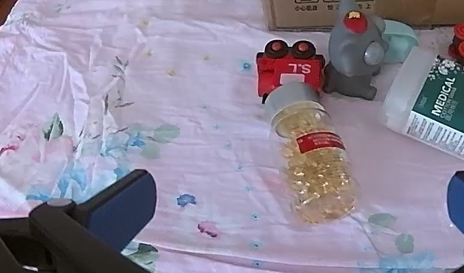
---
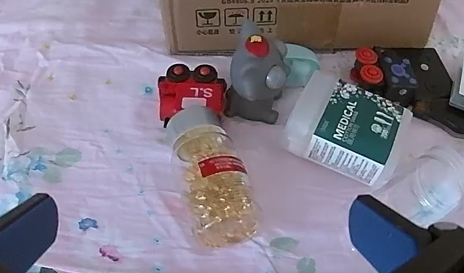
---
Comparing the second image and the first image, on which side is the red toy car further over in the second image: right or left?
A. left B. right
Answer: A
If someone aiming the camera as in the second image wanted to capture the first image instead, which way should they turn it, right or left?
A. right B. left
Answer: B
